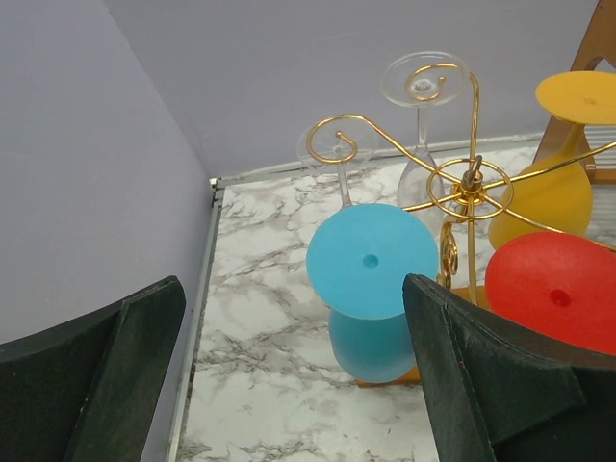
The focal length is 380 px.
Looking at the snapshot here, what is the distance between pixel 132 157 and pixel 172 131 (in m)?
0.153

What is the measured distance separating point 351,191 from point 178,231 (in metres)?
0.319

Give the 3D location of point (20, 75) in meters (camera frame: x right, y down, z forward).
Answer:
(-0.291, -0.161, 0.374)

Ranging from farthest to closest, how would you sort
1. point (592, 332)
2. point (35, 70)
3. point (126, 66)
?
1. point (126, 66)
2. point (35, 70)
3. point (592, 332)

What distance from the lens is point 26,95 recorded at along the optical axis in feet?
1.239

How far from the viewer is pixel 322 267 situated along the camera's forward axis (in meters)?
0.219

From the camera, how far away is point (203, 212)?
29.80 inches

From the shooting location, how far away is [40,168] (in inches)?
15.10

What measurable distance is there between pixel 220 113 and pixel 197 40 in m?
0.133

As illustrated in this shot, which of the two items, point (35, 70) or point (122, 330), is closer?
point (122, 330)

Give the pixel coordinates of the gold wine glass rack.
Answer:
(471, 179)

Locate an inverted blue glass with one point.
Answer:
(372, 261)

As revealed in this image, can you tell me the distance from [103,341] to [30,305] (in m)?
0.341

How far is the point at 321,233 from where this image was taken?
0.231 metres

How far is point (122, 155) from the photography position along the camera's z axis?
0.521m

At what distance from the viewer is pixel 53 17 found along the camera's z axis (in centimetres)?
42.8

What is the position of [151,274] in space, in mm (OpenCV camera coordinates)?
(-236, 57, 554)

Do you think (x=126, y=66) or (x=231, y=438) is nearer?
(x=231, y=438)

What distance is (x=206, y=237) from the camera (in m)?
0.750
